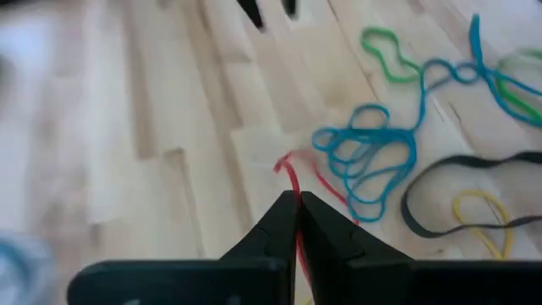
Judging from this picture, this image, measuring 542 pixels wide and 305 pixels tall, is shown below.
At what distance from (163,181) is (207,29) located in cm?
17.2

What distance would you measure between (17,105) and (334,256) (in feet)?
1.196

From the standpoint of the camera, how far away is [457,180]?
0.667 feet

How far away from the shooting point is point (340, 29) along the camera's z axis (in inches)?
10.74

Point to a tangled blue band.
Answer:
(368, 157)

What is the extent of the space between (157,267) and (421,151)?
0.224 m

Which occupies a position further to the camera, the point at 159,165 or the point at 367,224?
the point at 159,165

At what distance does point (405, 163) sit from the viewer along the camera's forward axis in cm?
21.3

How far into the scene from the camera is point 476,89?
0.754 feet

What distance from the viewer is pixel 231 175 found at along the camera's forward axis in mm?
226

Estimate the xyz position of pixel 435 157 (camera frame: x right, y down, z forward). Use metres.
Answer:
(0.126, 0.002, 0.212)

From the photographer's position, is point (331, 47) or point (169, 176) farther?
point (331, 47)

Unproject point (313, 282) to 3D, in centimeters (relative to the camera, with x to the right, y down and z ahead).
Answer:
(1.2, 3.9, 8.3)

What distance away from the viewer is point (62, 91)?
283mm

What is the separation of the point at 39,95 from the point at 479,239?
0.418m

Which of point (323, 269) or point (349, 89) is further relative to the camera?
point (349, 89)

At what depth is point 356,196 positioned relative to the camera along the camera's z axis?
0.679ft

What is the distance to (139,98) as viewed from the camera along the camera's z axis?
26.8cm
